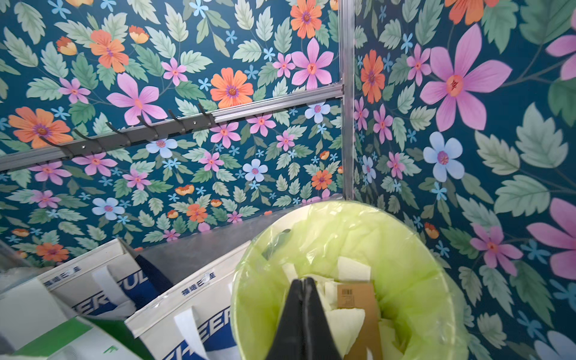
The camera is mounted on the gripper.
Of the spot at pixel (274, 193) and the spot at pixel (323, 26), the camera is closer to the spot at pixel (323, 26).
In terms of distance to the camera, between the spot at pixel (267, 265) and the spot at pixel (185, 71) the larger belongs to the spot at pixel (185, 71).
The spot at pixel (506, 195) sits 268 mm from the camera.
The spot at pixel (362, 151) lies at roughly 651 mm from the camera.
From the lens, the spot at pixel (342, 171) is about 766 mm away.
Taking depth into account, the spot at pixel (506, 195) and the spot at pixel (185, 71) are 682 mm apart.
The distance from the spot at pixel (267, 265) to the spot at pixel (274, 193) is 445 mm.
